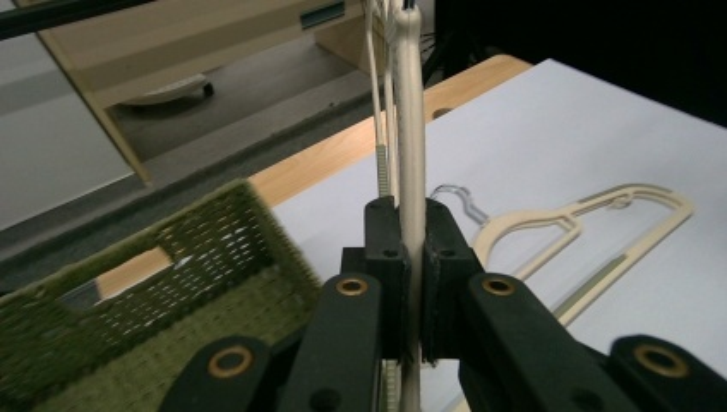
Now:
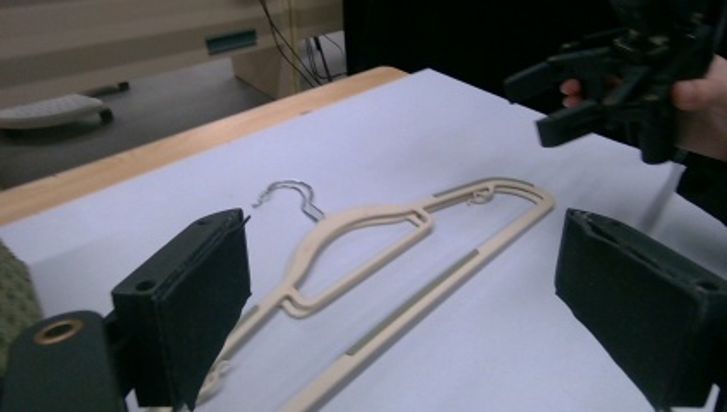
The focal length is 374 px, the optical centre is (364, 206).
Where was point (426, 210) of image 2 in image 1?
[572, 215]
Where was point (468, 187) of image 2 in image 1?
[610, 194]
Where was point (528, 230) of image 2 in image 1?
[669, 236]
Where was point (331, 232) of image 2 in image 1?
[498, 234]
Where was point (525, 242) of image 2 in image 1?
[667, 247]
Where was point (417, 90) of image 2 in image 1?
[543, 85]
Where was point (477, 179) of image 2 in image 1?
[617, 185]
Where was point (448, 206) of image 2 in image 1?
[589, 211]
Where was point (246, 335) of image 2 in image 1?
hidden
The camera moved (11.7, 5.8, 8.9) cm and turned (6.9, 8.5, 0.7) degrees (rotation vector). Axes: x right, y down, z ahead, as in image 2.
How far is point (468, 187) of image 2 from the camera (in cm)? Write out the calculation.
In image 1: (610, 194)
Lens distortion: small
Corrected for the turn = (610, 194) rotated by (-6.9, -8.5, -0.7) degrees = (538, 236)
Shift in x = 538 - 468 = 70 px
Pixels from centre = 538 - 364 = 174 px
Depth = (focal length * move right - pixels from centre * move ahead) / shift = (374 * 11.7 - 174 * 8.9) / 70 = (4375.8 - 1548.6) / 70 = 2827.2 / 70 = 40.4 cm
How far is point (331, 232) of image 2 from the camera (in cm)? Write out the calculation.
In image 1: (498, 234)
Lens distortion: small
Corrected for the turn = (498, 234) rotated by (-6.9, -8.5, -0.7) degrees = (440, 277)
Shift in x = 440 - 331 = 109 px
Pixels from centre = 440 - 364 = 76 px
Depth = (focal length * move right - pixels from centre * move ahead) / shift = (374 * 11.7 - 76 * 8.9) / 109 = (4375.8 - 676.4) / 109 = 3699.4 / 109 = 33.9 cm
